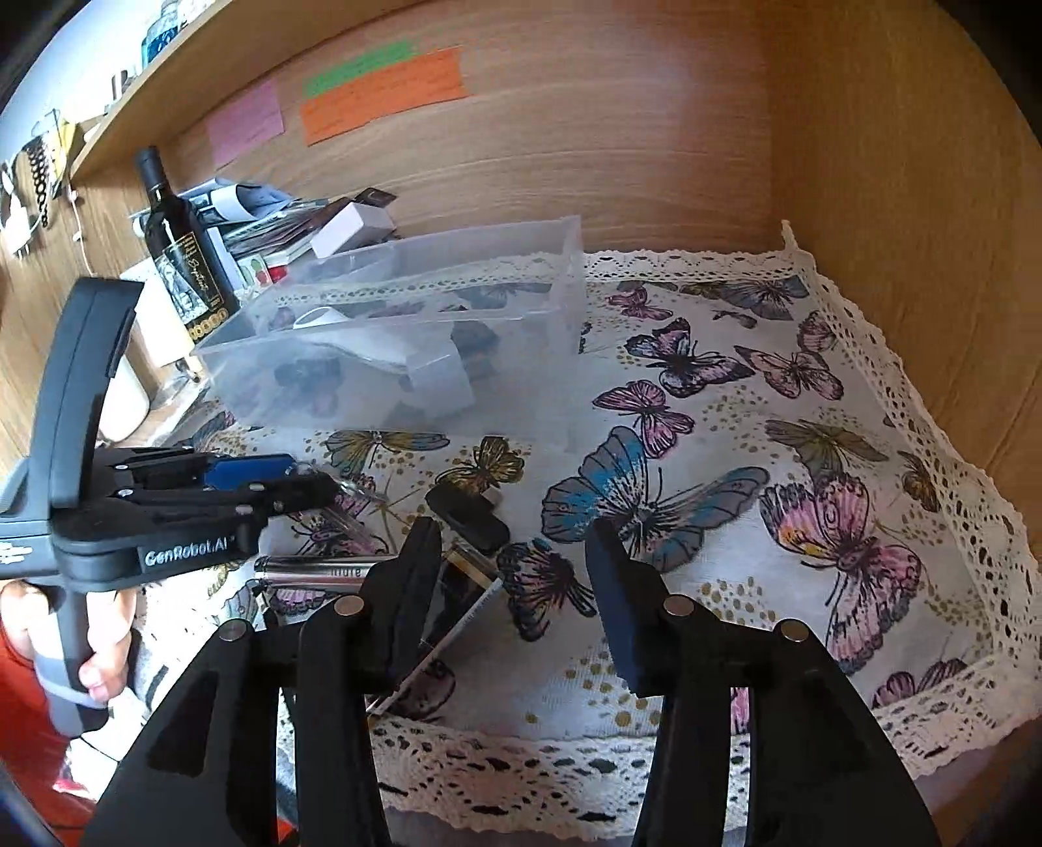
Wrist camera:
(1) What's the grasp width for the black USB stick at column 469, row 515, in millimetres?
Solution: 21
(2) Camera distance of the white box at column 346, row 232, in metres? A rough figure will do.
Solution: 0.36
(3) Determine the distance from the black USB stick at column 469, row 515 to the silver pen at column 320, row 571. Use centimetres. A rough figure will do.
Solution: 7
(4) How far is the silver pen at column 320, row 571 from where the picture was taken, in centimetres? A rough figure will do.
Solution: 15
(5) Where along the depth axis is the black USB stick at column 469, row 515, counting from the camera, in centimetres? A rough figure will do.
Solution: 17
